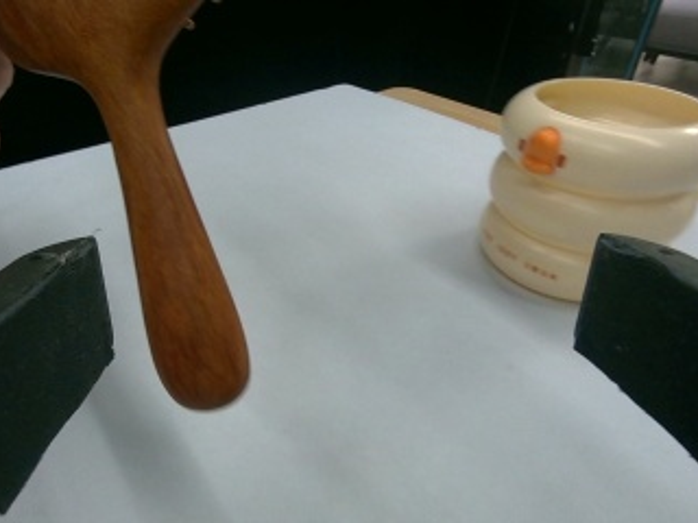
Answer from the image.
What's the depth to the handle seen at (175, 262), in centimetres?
13.2cm
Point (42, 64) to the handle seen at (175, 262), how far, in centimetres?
7.0cm
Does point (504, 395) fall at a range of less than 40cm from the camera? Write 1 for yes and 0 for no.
1
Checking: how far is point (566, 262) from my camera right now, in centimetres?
25.7cm
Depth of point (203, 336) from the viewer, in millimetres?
133mm
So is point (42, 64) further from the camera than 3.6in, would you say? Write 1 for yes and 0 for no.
1
